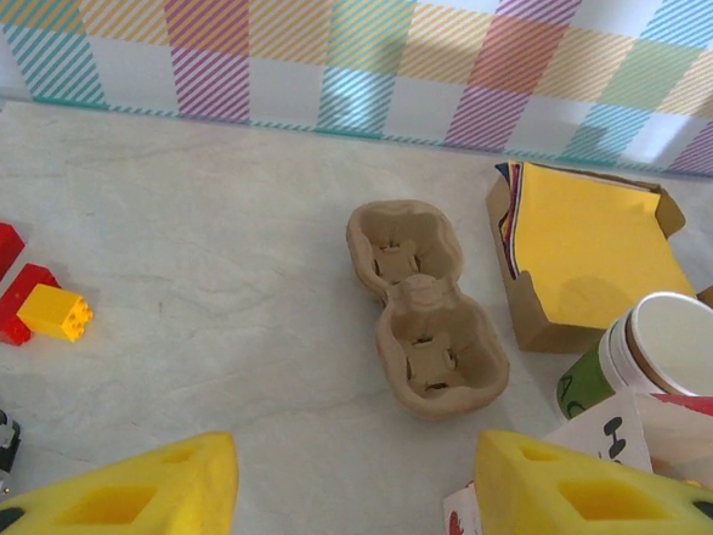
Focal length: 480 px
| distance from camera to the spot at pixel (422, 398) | 37 cm |
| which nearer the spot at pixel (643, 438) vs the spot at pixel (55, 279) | the spot at pixel (643, 438) |
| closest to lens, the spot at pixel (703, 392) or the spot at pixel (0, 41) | the spot at pixel (703, 392) |
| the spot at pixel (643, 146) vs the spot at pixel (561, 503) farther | the spot at pixel (643, 146) |
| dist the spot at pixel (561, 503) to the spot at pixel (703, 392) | 37 cm |
